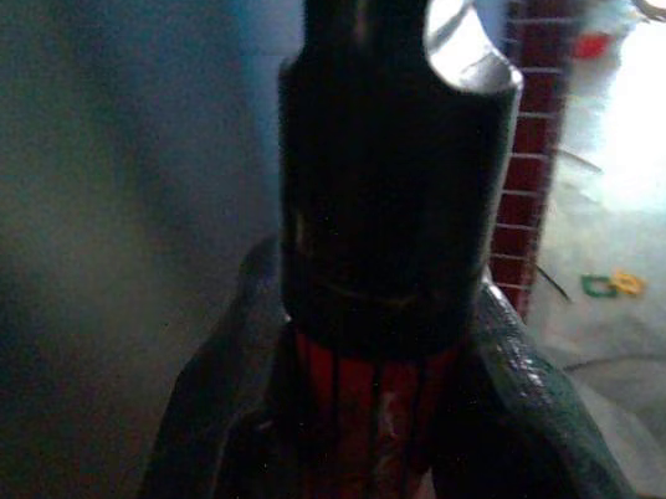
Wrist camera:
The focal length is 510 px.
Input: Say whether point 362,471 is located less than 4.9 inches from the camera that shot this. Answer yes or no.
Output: Yes.
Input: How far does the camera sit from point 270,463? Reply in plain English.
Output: Close to 2.3 inches.
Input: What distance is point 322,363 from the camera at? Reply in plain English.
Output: I'd estimate 2.5 inches.
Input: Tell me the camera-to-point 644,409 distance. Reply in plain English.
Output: Somewhere near 37.6 inches.
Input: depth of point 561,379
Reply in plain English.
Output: That's 2.4 inches.
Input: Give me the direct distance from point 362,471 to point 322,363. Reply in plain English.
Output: Somewhere around 0.7 inches.
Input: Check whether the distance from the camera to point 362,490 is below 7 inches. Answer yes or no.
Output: Yes.
